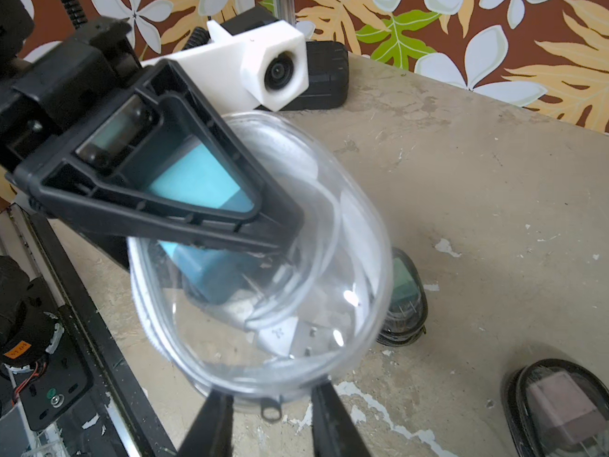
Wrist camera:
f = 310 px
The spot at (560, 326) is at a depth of 37.6 cm.
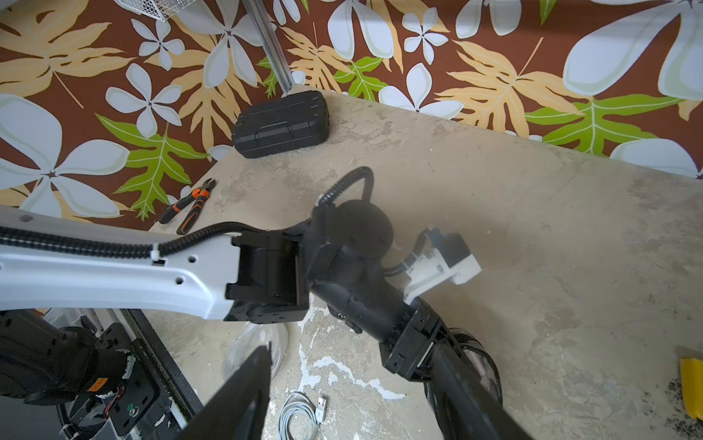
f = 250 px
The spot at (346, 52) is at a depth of 63.4 cm.
